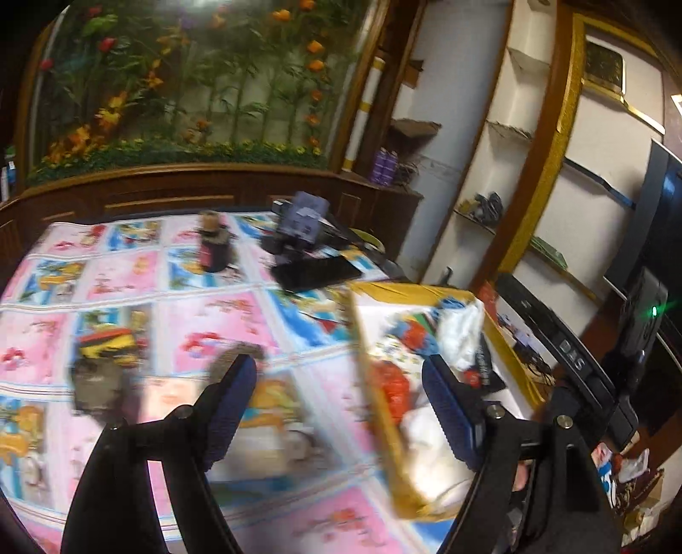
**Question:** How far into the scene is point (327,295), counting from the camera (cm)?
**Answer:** I'd estimate 41.4 cm.

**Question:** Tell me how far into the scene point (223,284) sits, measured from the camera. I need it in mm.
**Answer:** Roughly 368 mm from the viewpoint.

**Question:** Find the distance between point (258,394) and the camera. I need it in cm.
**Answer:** Maybe 24.3 cm.

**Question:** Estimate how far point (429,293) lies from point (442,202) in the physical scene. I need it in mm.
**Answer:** Around 1336 mm.

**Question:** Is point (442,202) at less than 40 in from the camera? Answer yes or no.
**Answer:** No

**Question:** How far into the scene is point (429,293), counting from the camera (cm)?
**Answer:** Approximately 41.5 cm.

